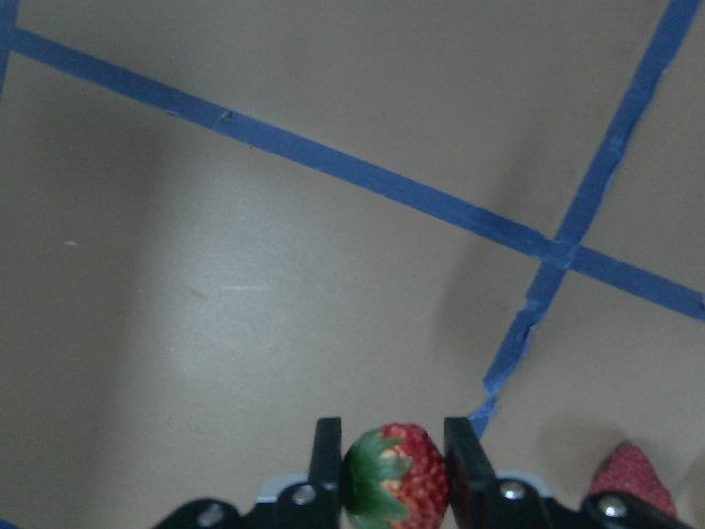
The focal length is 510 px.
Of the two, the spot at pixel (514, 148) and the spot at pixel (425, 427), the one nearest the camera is the spot at pixel (514, 148).
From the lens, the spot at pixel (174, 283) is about 8.5 inches away.
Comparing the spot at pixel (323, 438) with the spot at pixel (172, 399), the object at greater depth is the spot at pixel (172, 399).
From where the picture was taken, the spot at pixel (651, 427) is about 7.9 inches away.
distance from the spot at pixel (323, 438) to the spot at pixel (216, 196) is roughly 4.2 inches
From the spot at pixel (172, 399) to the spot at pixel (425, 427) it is 4.4 inches.
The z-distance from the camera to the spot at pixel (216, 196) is 8.1 inches.
